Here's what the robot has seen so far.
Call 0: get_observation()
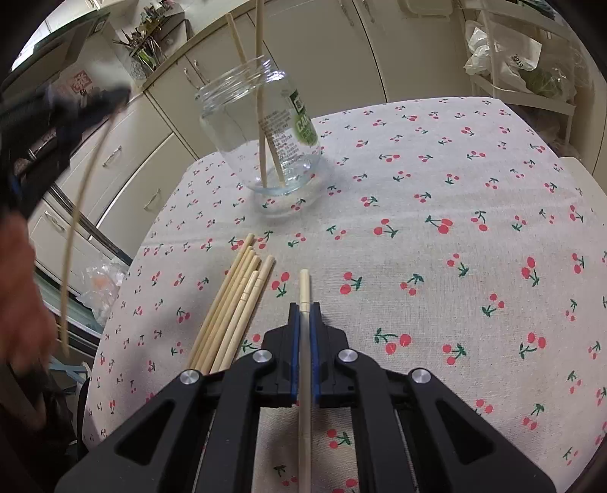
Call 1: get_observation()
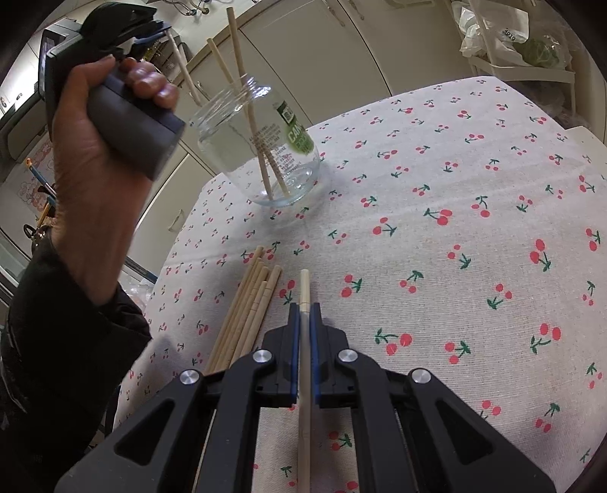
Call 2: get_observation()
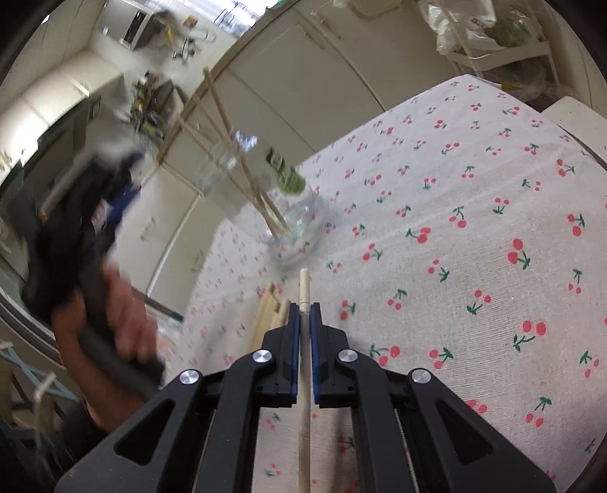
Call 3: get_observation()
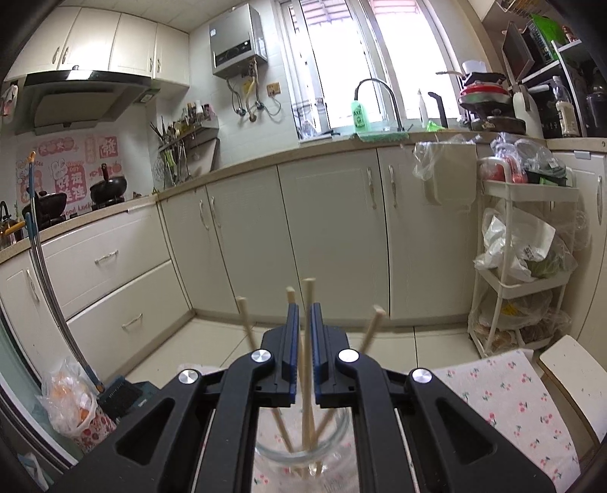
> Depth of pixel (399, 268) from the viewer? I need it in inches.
32.6
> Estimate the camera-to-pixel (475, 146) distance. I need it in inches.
19.1
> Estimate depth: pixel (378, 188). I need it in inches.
29.6
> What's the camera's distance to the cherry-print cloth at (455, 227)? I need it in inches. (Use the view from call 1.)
4.4
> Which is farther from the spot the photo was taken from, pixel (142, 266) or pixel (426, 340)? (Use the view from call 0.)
pixel (142, 266)
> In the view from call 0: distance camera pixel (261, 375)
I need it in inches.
2.8
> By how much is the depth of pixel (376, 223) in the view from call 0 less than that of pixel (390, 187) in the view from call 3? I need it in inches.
23.0
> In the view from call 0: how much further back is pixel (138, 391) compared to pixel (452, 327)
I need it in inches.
1.7
